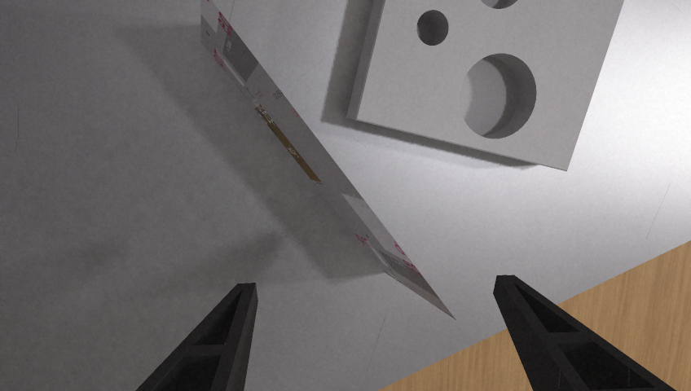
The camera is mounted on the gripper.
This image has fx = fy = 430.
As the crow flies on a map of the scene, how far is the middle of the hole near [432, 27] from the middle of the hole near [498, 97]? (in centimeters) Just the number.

3.6

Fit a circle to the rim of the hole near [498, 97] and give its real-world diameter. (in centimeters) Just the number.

3.1

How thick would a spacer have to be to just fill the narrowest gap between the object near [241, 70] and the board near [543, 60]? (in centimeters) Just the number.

1.6

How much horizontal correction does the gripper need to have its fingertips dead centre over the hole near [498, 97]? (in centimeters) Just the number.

7.6

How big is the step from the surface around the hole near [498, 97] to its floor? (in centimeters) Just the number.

1.2

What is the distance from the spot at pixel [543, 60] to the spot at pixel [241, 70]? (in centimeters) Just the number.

11.1

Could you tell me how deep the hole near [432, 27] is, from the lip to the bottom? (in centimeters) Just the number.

1.2

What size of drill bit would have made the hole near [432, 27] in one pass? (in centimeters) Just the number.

1.2

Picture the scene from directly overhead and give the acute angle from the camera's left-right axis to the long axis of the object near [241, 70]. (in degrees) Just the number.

53

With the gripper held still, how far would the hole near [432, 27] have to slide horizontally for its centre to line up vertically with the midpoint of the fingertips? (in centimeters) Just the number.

7.6

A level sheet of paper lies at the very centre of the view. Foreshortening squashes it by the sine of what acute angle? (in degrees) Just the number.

74

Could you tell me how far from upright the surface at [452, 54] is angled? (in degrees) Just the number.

90

